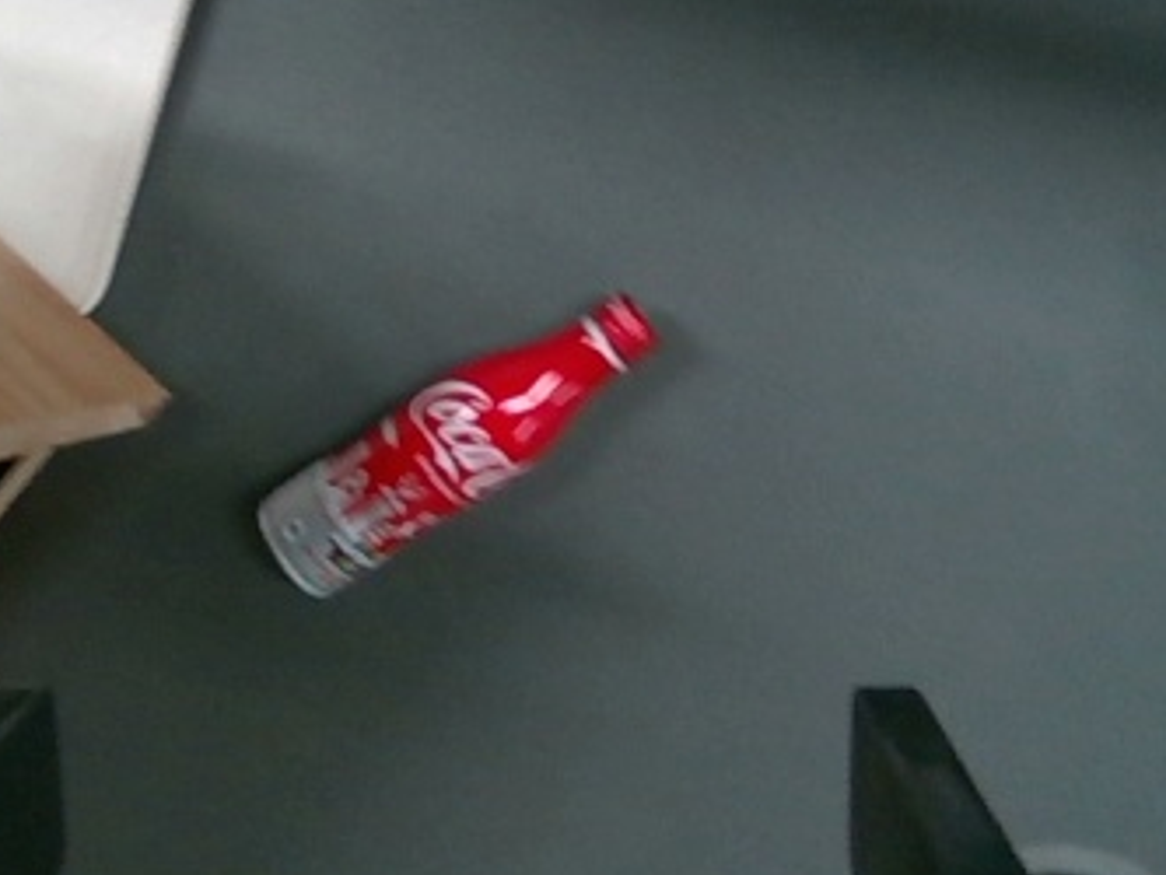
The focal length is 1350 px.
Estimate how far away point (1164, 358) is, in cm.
56.8
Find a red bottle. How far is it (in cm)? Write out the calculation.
Location: (474, 432)
Edge pixels: (281, 558), (642, 317)
Apparent size = sqrt((642 - 281)^2 + (558 - 317)^2) = 434 px
Physical size: about 18.6 cm
Distance from the camera = focal length * physical size / apparent size = 1350 * 18.6 / 434 = 57.9 cm
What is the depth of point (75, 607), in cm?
64.5
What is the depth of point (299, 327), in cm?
62.6
